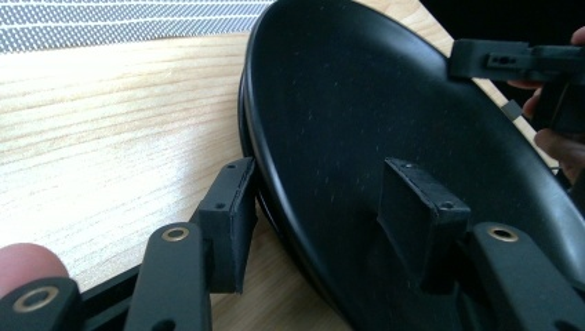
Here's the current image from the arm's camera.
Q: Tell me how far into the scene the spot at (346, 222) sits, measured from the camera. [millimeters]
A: ~119 mm
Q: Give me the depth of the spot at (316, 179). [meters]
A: ~0.125 m
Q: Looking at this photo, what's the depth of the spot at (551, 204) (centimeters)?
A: ~18.1 cm
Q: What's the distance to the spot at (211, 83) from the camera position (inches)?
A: ~6.3 in
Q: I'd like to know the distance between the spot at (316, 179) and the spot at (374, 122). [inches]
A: ~3.0 in
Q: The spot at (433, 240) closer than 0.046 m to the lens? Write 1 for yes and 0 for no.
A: 0
